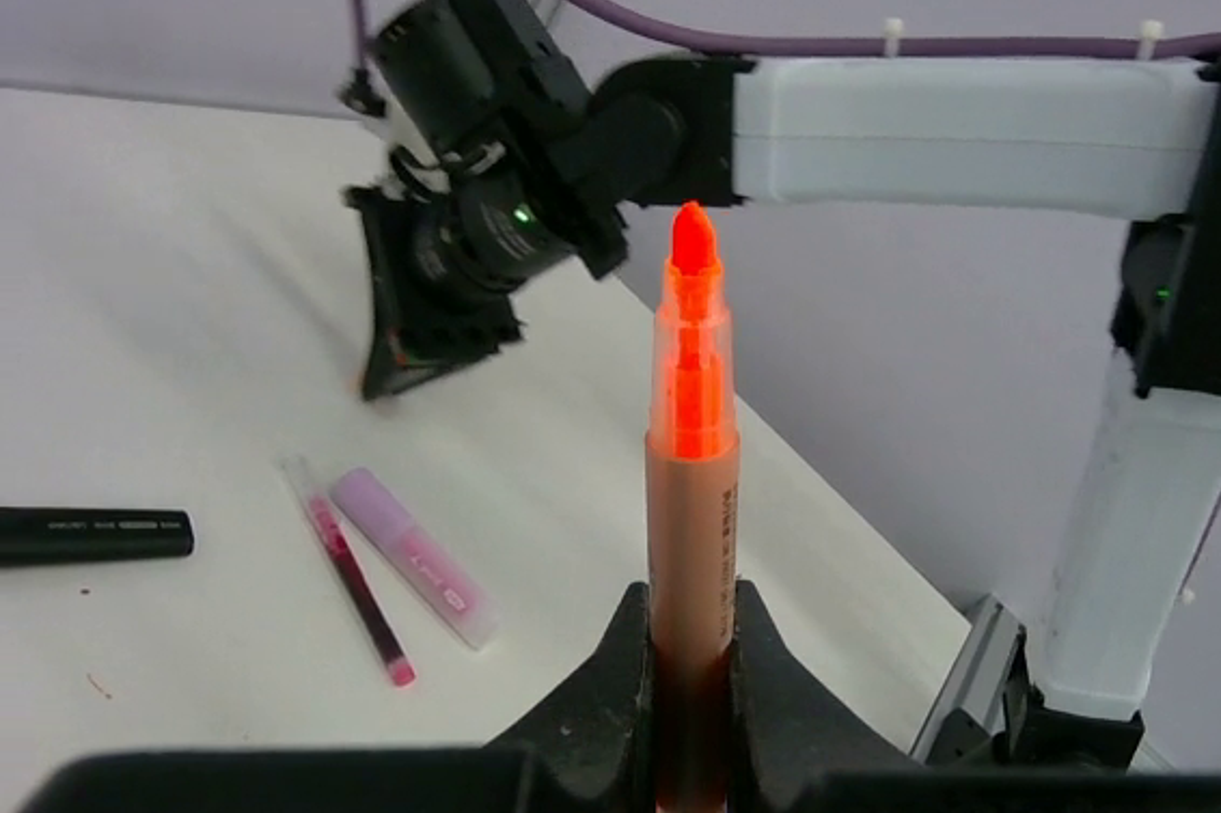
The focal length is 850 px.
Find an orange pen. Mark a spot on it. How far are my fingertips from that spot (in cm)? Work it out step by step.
Where the fingertips would meet: at (693, 601), depth ≈ 14.9 cm
Orange pen: at (693, 432), depth ≈ 9.7 cm
Ahead = object depth - fingertip depth = 9.7 - 14.9 = -5.2 cm
Right of the fingertips ≈ 0.1 cm
Down from the fingertips ≈ -2.6 cm
Straight-line distance = sqrt(ahead^2 + right^2 + down^2) = sqrt((-5.2)^2 + 0.1^2 + (-2.6)^2) = 5.8 cm
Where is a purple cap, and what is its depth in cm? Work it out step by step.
Pixel: (361, 497)
Opposite edges: (342, 476), (400, 538)
Apparent size = sqrt((400 - 342)^2 + (538 - 476)^2) = 85 px
Actual size ≈ 4.7 cm
Distance = focal length * actual size / apparent size = 850 * 4.7 / 85 = 47.0 cm
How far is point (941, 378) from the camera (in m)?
0.788
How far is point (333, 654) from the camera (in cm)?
39.3
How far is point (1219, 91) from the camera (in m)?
0.299
